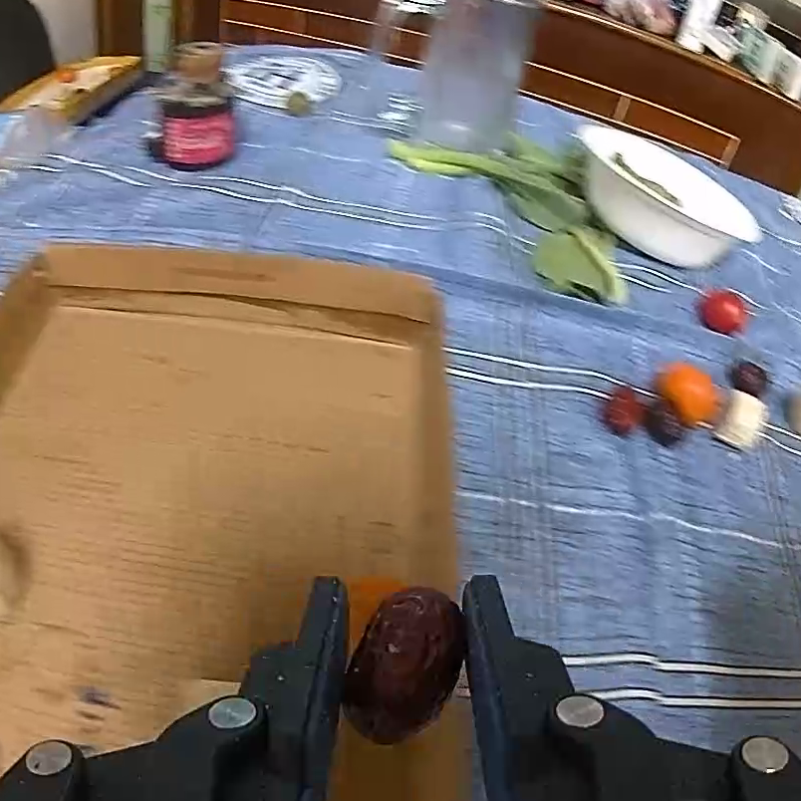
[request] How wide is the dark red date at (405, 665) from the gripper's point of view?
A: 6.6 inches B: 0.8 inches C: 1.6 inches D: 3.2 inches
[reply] B
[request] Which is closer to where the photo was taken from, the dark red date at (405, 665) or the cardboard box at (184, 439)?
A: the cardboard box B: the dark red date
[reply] B
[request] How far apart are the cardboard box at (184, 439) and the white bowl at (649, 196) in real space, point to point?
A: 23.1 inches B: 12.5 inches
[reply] B
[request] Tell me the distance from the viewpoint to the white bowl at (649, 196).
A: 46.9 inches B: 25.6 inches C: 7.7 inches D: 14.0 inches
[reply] D
